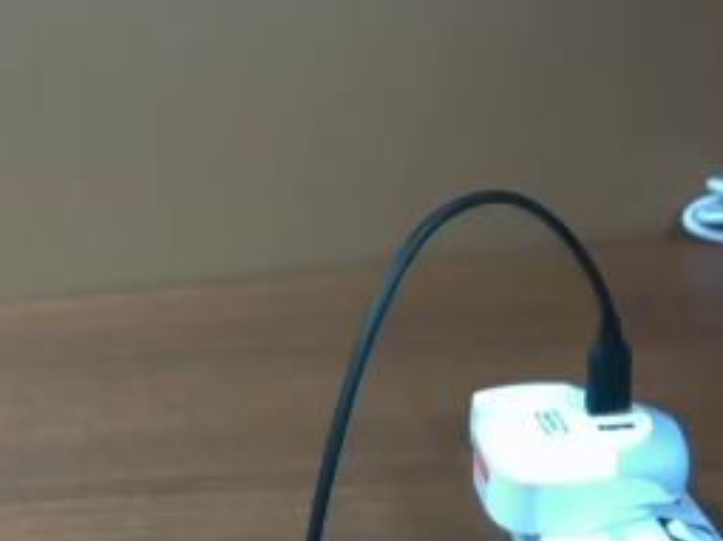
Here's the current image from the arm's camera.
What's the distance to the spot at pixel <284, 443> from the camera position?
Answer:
44.8 centimeters
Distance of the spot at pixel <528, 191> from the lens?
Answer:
65.0 centimeters
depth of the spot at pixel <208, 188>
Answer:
60.7 centimeters
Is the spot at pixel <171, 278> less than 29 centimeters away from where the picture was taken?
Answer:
no
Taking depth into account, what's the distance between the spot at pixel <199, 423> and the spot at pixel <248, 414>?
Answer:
2.5 centimeters
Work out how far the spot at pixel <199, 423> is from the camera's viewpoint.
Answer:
46.5 centimeters
